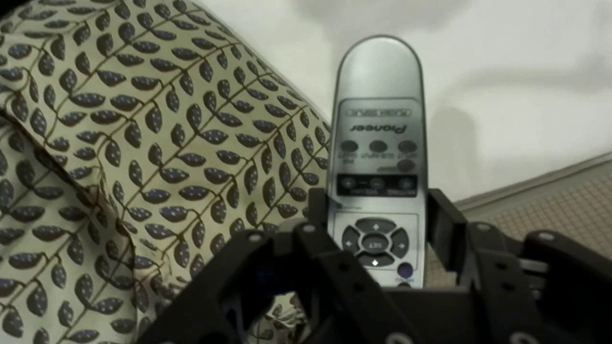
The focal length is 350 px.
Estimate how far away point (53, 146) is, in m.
0.255
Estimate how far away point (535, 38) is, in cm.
29.0
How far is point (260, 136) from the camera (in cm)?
29.7
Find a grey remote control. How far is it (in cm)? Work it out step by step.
Pixel: (377, 200)
Edges: (329, 159), (426, 162)
Span in pixels = √((426 − 329)² + (162 − 159)²) = 97 px
True span ≈ 4.2 cm
Distance = focal length × true span ÷ span in pixels = 350 × 4.2 ÷ 97 = 15.2 cm
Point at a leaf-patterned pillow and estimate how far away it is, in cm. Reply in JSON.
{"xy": [167, 120], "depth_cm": 27.1}
